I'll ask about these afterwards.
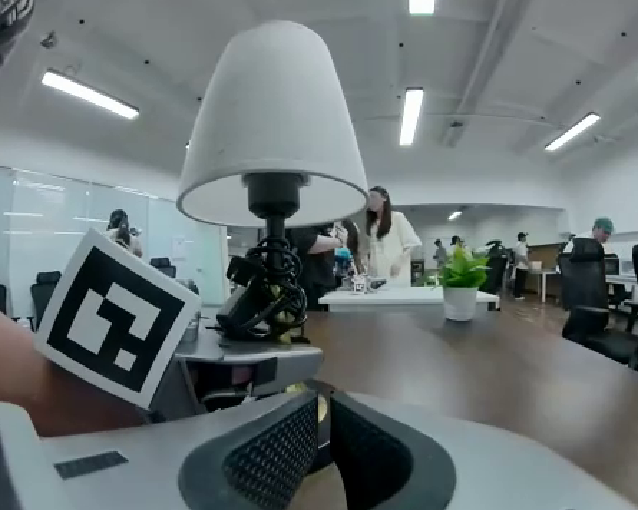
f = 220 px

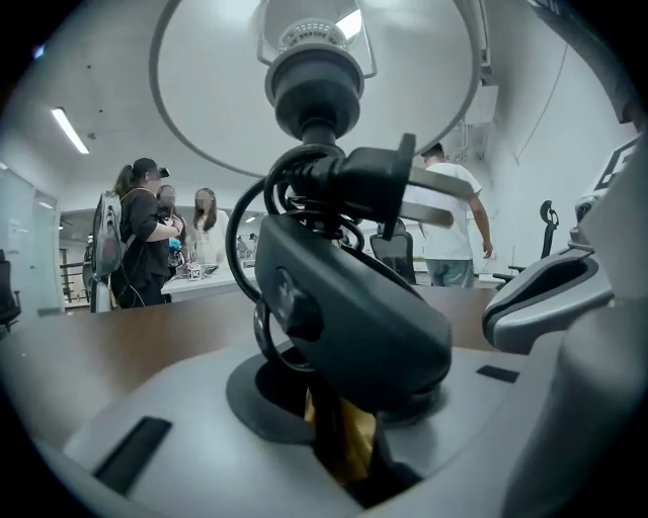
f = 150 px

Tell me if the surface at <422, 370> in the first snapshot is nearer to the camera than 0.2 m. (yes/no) no
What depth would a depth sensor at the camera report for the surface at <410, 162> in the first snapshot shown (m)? 4.05 m
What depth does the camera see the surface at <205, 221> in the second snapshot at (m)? 1.14 m
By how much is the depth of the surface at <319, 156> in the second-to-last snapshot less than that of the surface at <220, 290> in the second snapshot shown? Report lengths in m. 0.60 m
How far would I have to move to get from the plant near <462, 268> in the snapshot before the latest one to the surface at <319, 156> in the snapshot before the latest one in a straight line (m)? 0.56 m
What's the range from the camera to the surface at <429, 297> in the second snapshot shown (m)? 0.39 m
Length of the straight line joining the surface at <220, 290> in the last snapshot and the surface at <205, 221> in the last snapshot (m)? 0.83 m
